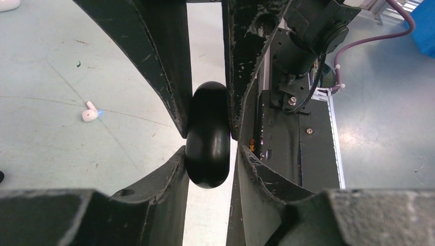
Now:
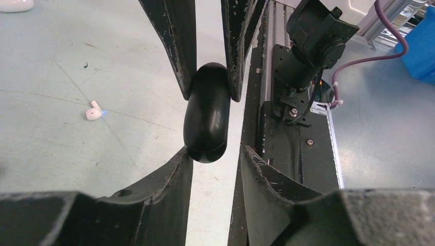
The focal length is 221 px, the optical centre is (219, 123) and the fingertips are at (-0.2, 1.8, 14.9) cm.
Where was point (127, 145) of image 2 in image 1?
[125, 145]
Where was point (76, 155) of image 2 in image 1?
[76, 158]
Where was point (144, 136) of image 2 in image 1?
[142, 134]
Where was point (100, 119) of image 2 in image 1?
[97, 119]
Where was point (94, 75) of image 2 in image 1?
[88, 74]
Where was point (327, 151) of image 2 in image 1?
[327, 139]
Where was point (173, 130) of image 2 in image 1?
[170, 126]
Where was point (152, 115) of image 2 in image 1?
[148, 112]
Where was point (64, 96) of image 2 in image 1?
[59, 98]
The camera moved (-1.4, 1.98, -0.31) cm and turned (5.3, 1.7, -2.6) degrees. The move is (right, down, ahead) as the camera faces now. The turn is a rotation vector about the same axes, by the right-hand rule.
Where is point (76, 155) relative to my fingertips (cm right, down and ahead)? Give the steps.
Match in image 1: (76, 158)
Lens distortion: small
Corrected for the turn = (76, 158) rotated by (-5.3, -1.7, 2.6) degrees = (62, 173)
Parallax in y = 173 - 155 = 18 px
Pixels from centre = 173 - 123 = 50 px
Depth = (focal length · move down - pixels from centre · move ahead) / parallax = (221 · 1.98 - 50 · (-0.31)) / 18 = (437.58 - (-15.5)) / 18 = 453.08 / 18 = 25.2 cm
Right of the camera = (x - centre x) · depth / focal length = (76 - 219) · 25.2 / 221 = -16.3 cm
Down from the camera = (y - centre y) · depth / focal length = (155 - 123) · 25.2 / 221 = 3.6 cm
From the fingertips = (right, down, depth) - fingertips = (-16.3, 3.6, 25.2) - (-0.2, 1.8, 14.9) = (-16.1, 1.8, 10.3) cm
Between the fingers? no
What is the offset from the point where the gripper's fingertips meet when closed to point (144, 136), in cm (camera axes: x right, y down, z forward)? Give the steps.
Match in image 1: (142, 134)
Lens distortion: small
Corrected for the turn = (142, 134) rotated by (-5.3, -1.7, 2.6) degrees = (133, 151)
Parallax in y = 151 - 136 = 15 px
Pixels from centre = 151 - 123 = 28 px
Depth = (focal length · move down - pixels from centre · move ahead) / parallax = (221 · 1.98 - 28 · (-0.31)) / 15 = (437.58 - (-8.68)) / 15 = 446.26 / 15 = 29.8 cm
Right of the camera = (x - centre x) · depth / focal length = (144 - 219) · 29.8 / 221 = -10.1 cm
Down from the camera = (y - centre y) · depth / focal length = (136 - 123) · 29.8 / 221 = 1.8 cm
From the fingertips = (right, down, depth) - fingertips = (-10.1, 1.8, 29.8) - (-0.2, 1.8, 14.9) = (-9.9, 0.0, 14.9) cm
Between the fingers? no
